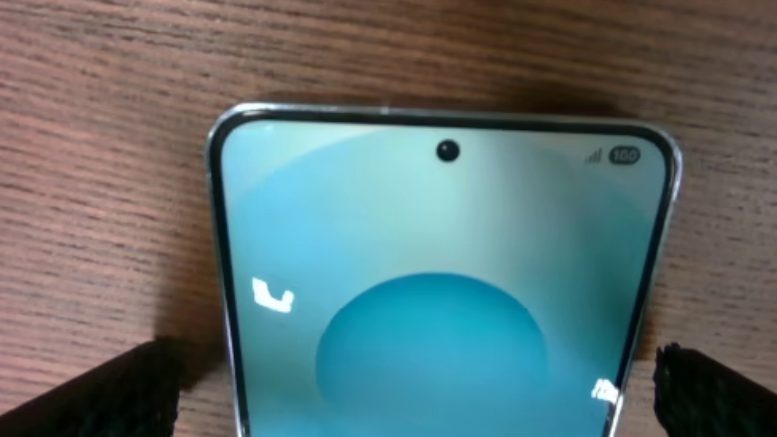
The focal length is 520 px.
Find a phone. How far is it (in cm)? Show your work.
Position in the image: (442, 235)
Opposite edges: (223, 288), (649, 288)
Size in pixels = 649 − 223 = 426 px
Physical size ≈ 7.5 cm
Distance from the camera = focal length × physical size / size in pixels = 520 × 7.5 / 426 = 9.2 cm
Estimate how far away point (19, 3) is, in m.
0.075
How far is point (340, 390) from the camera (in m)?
0.097
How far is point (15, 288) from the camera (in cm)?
9.1
